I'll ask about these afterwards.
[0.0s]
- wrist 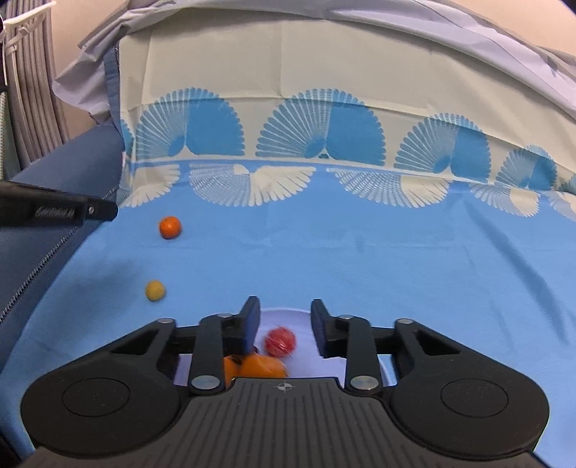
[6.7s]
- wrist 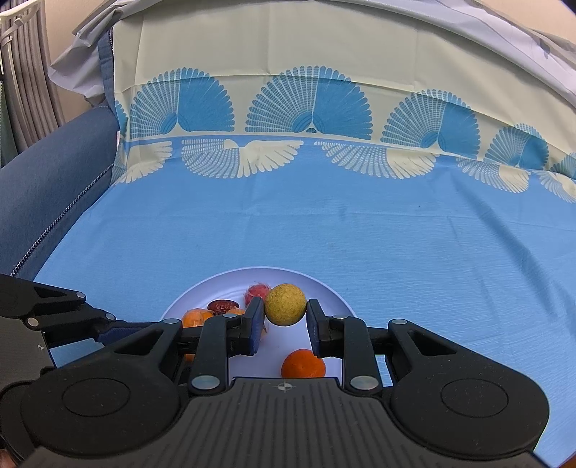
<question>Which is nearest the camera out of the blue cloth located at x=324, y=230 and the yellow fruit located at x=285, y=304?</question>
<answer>yellow fruit</answer>
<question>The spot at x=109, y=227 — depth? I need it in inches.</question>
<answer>15.7</answer>
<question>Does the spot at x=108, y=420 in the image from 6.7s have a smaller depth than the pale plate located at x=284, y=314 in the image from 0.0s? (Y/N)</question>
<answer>Y.</answer>
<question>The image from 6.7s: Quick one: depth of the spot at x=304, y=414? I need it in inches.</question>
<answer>1.9</answer>
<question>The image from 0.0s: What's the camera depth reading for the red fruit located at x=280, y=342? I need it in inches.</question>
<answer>9.5</answer>
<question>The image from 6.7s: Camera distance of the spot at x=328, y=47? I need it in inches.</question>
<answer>18.1</answer>
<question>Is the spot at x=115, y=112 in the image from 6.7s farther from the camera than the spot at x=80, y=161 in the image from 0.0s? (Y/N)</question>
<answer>Y.</answer>
